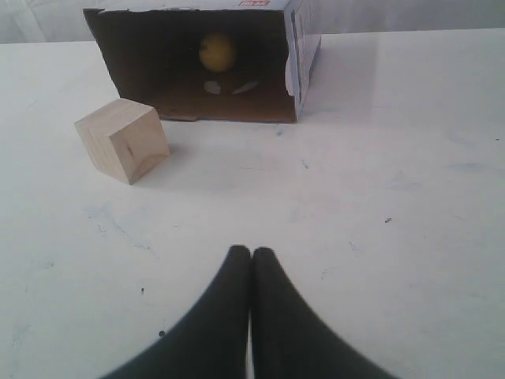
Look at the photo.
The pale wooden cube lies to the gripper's left.
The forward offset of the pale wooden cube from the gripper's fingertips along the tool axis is 27.5cm.
